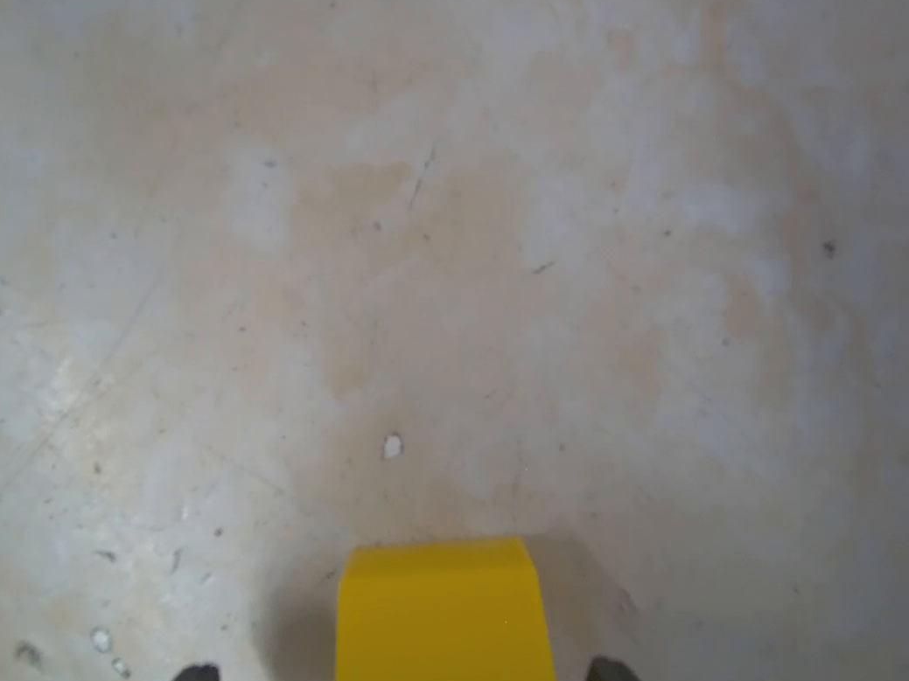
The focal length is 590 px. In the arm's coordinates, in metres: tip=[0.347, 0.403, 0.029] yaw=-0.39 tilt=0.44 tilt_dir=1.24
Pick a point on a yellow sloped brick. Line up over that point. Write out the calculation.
Yellow sloped brick: pixel (448, 656)
Spot straight below the gripper: (411, 668)
Offset right in the picture ≈ 0.005 m
Offset up in the picture ≈ 0.008 m
Picture right, in the arm's axes = (cos(yaw), sin(yaw)) = (cos(-0.39), sin(-0.39)) = (0.925, -0.380)
Picture up, in the arm's axes = (-sin(yaw), cos(yaw)) = (0.380, 0.925)
Move = offset right × picture right + offset up × picture up = 0.005 × (0.925, -0.380) + 0.008 × (0.380, 0.925) = (0.008, 0.006) m
Goal = tip + move = (0.347, 0.403) + (0.008, 0.006) = (0.355, 0.409) m
Length of the move = √(0.008² + 0.006²) = 0.010 m
Already lined up (within 0.02 m)? 0.010 < 0.02, so yes
